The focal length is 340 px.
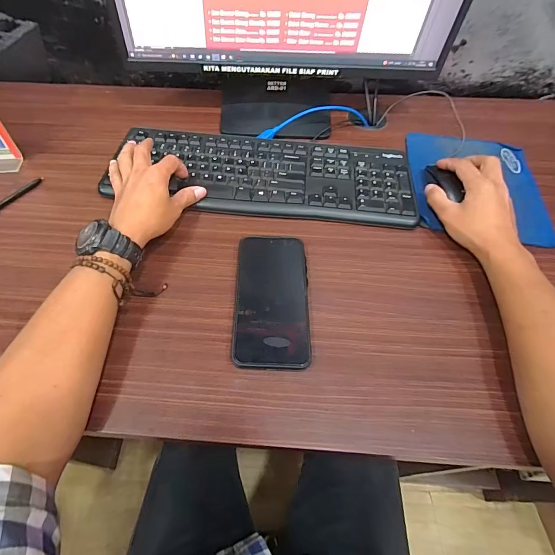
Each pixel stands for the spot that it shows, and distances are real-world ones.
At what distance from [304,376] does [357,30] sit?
483 millimetres

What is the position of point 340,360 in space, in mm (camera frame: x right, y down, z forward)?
(61, 82, 364)

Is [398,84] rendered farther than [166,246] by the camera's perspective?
Yes

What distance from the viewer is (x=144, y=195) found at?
367 mm

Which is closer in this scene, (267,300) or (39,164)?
(267,300)

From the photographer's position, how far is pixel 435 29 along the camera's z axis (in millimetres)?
479

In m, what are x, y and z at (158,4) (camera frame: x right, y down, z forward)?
(-0.171, -0.391, 0.436)

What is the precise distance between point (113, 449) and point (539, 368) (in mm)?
996

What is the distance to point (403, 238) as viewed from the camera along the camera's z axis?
45.6 centimetres

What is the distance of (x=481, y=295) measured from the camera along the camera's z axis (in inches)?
16.48

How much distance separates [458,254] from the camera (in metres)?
0.45

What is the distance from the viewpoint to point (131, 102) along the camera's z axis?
0.57 meters

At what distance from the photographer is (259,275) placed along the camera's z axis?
39.6 cm

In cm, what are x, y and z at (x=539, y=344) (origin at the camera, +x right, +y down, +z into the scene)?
(23.9, 5.9, 34.8)

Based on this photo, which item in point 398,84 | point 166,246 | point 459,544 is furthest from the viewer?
point 459,544

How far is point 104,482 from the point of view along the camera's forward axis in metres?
0.91

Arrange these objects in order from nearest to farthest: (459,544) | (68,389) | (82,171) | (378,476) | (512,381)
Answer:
(68,389) < (512,381) < (82,171) < (378,476) < (459,544)

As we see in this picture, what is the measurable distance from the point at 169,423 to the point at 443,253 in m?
0.37

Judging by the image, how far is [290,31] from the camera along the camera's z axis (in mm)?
471

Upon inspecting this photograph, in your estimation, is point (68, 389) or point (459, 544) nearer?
point (68, 389)

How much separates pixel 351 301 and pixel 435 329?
0.09 meters

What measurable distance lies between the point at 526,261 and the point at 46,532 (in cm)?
49.2

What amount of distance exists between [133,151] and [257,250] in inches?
8.17
